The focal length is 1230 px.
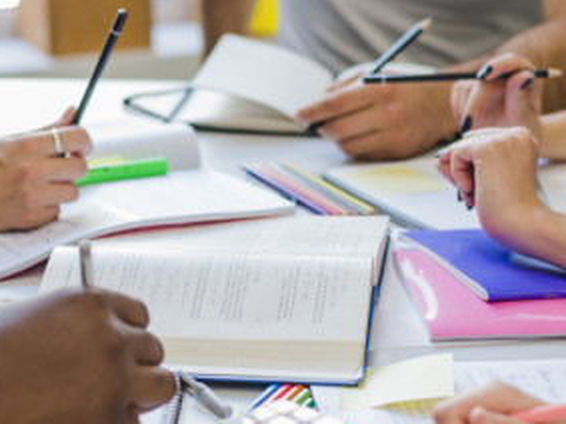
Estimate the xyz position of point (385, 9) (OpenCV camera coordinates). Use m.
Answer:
(0.17, -0.33, 1.98)

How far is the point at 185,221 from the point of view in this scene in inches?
48.6

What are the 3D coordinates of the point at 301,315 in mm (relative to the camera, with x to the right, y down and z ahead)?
(14, 83, 989)

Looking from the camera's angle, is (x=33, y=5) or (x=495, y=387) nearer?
(x=495, y=387)

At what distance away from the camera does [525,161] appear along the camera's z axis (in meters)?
1.17

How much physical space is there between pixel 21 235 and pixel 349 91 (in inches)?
19.0

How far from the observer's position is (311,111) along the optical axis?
152cm

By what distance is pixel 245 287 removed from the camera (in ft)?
3.37

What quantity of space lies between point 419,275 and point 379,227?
79 millimetres

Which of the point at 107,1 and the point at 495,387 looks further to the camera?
the point at 107,1

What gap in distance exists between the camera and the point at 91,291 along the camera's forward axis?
83 centimetres

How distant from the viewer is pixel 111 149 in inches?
57.5

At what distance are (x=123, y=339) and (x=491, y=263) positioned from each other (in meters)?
0.43

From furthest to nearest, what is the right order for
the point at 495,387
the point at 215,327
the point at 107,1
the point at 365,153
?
1. the point at 107,1
2. the point at 365,153
3. the point at 215,327
4. the point at 495,387

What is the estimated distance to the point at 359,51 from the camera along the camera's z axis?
2.02 metres

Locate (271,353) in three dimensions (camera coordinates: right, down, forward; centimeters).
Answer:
(-1, 11, 95)

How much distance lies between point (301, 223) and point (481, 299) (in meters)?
0.22

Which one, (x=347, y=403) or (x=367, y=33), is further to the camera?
(x=367, y=33)

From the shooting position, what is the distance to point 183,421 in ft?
2.86

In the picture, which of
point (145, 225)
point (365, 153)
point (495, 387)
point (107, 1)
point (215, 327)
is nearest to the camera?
point (495, 387)

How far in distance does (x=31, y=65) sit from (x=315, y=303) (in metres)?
1.89

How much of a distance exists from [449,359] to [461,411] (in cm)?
15

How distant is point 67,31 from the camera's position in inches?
108
